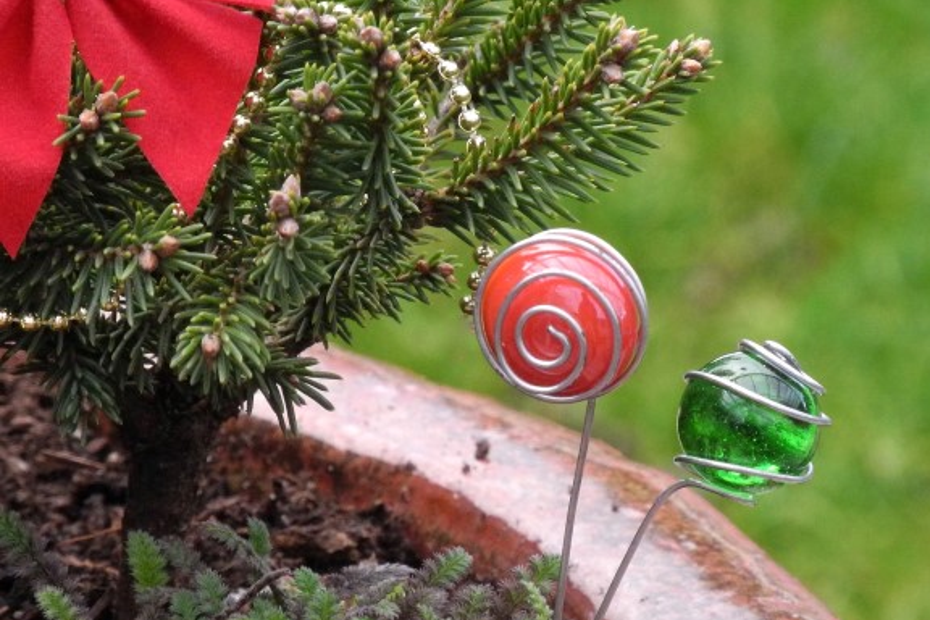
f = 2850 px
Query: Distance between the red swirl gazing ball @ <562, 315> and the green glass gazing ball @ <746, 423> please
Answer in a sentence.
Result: The red swirl gazing ball @ <562, 315> and the green glass gazing ball @ <746, 423> sit about 2.7 cm from each other.
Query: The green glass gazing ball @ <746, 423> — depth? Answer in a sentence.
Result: The distance between the camera and the green glass gazing ball @ <746, 423> comes out to 34.0 cm.
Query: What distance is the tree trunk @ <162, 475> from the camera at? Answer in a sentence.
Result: From the viewpoint of this photo, the tree trunk @ <162, 475> is 37.6 cm away.
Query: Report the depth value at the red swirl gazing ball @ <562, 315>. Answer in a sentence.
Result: The distance between the camera and the red swirl gazing ball @ <562, 315> comes out to 33.1 cm.
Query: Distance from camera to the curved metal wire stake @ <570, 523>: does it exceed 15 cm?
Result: yep
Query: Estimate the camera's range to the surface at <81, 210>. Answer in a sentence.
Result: In this image, the depth of the surface at <81, 210> is roughly 33.0 cm.
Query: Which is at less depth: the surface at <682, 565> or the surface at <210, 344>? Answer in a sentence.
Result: In the comparison between the surface at <682, 565> and the surface at <210, 344>, the closer to the camera is the surface at <210, 344>.
